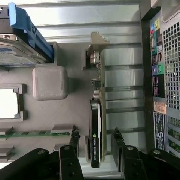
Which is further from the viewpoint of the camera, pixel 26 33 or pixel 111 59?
pixel 111 59

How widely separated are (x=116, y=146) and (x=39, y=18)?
0.837 ft

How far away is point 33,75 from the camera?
126 millimetres

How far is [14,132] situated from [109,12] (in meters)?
0.275

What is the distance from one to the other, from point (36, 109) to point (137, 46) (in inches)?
8.52

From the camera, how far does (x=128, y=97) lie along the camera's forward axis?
275mm

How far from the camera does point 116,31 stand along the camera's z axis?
272 millimetres

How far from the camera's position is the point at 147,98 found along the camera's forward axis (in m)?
0.259

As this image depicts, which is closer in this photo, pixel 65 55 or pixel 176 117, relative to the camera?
pixel 176 117

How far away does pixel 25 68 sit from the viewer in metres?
0.260

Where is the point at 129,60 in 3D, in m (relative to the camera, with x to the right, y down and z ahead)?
(0.073, -0.054, 0.274)

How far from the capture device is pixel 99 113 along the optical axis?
0.191m

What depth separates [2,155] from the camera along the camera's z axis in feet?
0.782

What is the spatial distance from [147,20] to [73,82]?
16.6 cm

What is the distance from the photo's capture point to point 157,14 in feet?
0.748

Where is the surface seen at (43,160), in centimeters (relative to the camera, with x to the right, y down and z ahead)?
(-2.9, 4.5, 9.2)

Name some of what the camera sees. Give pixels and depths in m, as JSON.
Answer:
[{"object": "gpu", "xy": [96, 124], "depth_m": 0.192}]

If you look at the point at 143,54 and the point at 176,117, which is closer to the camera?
the point at 176,117
